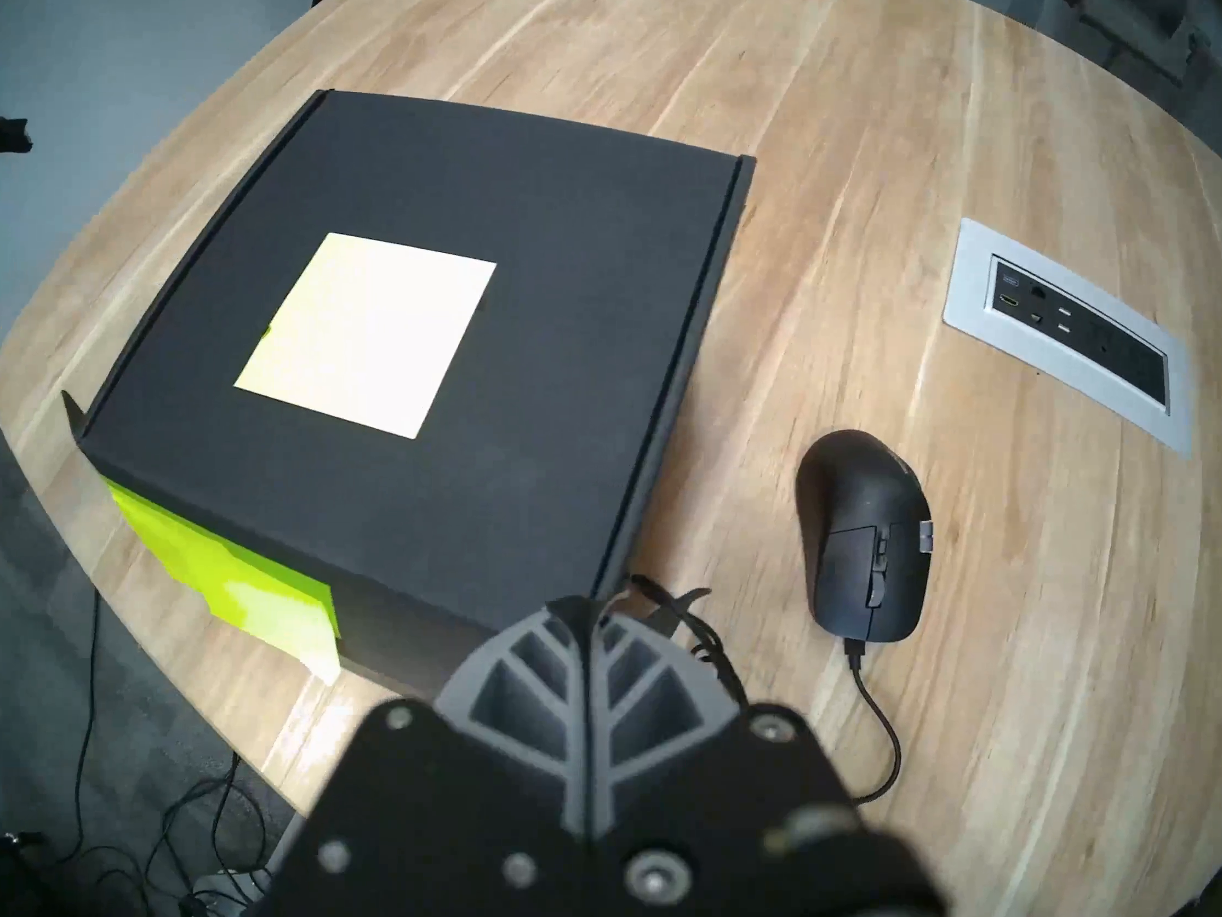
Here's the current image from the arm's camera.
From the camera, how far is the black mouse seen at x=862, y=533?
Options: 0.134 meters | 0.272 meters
0.272 meters
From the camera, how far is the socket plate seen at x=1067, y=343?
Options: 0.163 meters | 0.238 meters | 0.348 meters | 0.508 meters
0.348 meters
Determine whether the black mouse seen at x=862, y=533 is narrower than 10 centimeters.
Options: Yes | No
Yes
